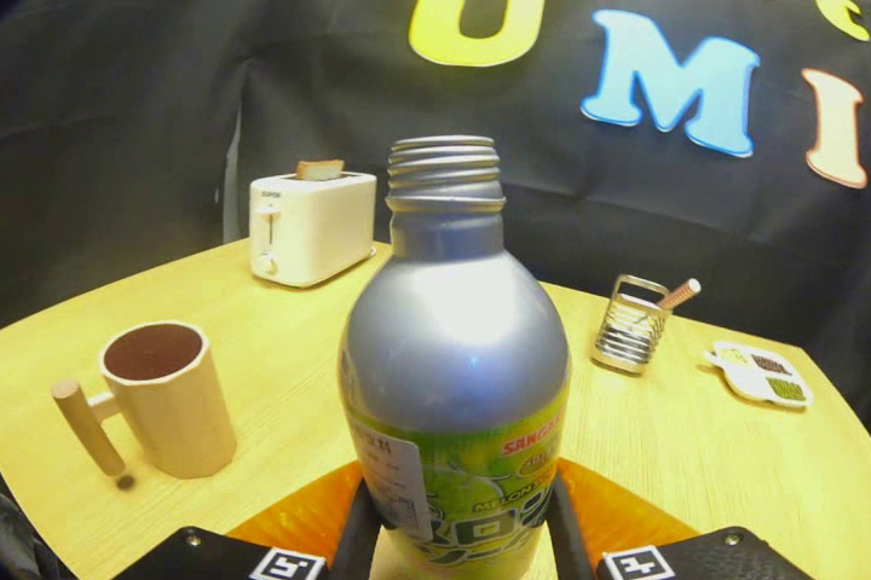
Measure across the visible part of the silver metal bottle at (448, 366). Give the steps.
Real span ≈ 5.4 cm
Opposite edges: (340, 366), (569, 366)
Span in pixels = 569 − 340 = 229 px
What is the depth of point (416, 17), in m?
0.62
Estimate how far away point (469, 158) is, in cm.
8.2
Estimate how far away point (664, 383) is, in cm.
38.1
